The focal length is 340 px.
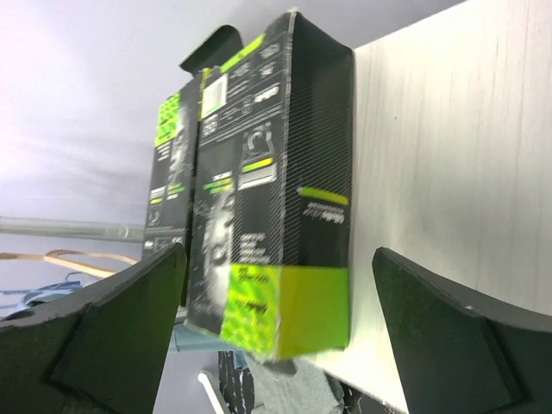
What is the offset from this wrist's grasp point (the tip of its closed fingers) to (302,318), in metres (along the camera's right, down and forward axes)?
(0.013, 0.033, 0.015)

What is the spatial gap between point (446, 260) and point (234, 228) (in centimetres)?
11.2

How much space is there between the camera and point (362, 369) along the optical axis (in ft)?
0.580

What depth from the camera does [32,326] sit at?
0.200 ft

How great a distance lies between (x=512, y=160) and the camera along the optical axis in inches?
5.35

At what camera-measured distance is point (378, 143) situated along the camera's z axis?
19.0 centimetres

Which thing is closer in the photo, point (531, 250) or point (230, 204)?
point (531, 250)

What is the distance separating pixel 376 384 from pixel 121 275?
0.446ft

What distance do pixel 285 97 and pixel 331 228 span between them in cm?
7.2

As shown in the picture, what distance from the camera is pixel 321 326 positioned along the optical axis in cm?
17.2

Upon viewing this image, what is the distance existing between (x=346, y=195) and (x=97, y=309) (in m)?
0.143

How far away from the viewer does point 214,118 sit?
0.232 m

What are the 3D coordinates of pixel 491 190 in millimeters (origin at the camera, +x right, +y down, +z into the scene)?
(89, -9, 141)

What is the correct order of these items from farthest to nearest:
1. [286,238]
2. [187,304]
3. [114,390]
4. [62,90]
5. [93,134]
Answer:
[93,134], [62,90], [187,304], [286,238], [114,390]

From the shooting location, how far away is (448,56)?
0.540 ft

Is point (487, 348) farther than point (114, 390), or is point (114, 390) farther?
point (114, 390)

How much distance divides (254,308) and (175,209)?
123 mm

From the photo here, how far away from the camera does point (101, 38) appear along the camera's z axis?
33.1cm

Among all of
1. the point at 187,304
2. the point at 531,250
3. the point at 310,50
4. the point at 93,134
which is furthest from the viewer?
the point at 93,134

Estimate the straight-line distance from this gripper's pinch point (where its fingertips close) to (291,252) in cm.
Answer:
1.6

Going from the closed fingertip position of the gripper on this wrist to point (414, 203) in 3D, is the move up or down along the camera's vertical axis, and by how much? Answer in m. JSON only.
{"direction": "up", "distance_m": 0.023}

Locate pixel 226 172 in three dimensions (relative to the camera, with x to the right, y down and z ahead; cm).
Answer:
(-3.3, -2.4, 21.1)

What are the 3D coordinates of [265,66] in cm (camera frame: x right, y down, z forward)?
(-0.8, -8.2, 19.2)

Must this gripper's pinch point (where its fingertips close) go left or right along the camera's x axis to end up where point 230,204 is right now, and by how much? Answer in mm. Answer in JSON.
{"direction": "left", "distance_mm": 27}

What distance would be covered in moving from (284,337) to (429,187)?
0.100 meters

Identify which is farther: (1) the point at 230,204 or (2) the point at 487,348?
(1) the point at 230,204

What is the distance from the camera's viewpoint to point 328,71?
19.3 centimetres
